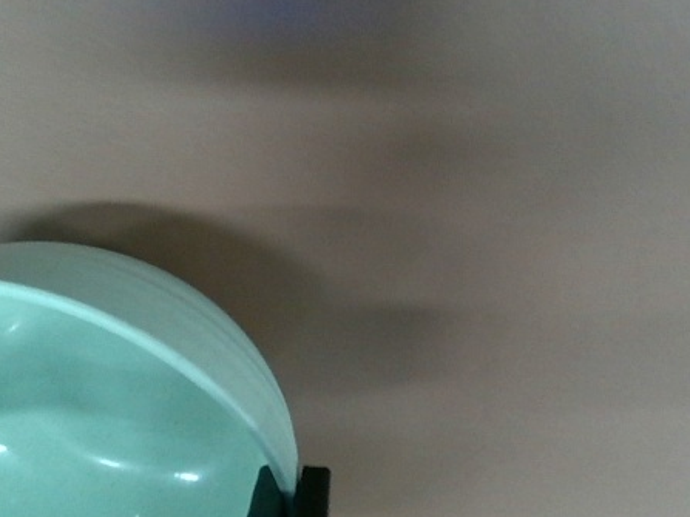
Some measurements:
Q1. Find the depth of the small mint-green bowl at column 40, row 425. Report lengths in centimetres.
A1. Approximately 18.6 cm

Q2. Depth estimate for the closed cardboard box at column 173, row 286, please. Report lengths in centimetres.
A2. The camera can't see the closed cardboard box from here.

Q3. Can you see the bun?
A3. No

Q4. Is the point at column 377, row 493 further back in the scene than the point at column 419, row 107?
A4. Yes

Q5. From the point at column 27, row 33, how far is the point at column 64, row 198? Report lengths in centimetres.
A5. Approximately 4.4 cm

